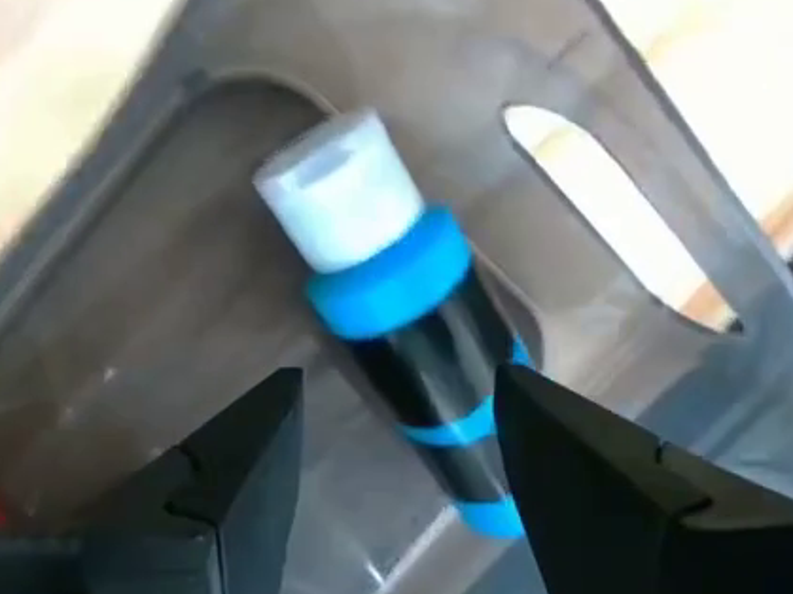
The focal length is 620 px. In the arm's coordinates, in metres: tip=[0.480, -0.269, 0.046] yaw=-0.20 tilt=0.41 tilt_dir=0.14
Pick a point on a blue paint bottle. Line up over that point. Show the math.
Blue paint bottle: pixel (387, 292)
Going straight down, the gripper lands at: (385, 366)
Gap right in the image ≈ -0.001 m
Gap up in the image ≈ 0.014 m
Image right, in the arm's axes = (cos(yaw), sin(yaw)) = (cos(-0.20), sin(-0.20)) = (0.980, -0.199)
Image up, in the arm's axes = (-sin(yaw), cos(yaw)) = (0.199, 0.980)
Move = gap right * image right + gap up * image up = -0.001 * (0.980, -0.199) + 0.014 * (0.199, 0.980) = (0.002, 0.014) m
New position = tip + move = (0.480, -0.269) + (0.002, 0.014) = (0.482, -0.255) m
Length of the move = sqrt(0.002^2 + 0.014^2) = 0.014 m
Lined up before moving (within 0.02 m)? 0.014 < 0.02, so yes
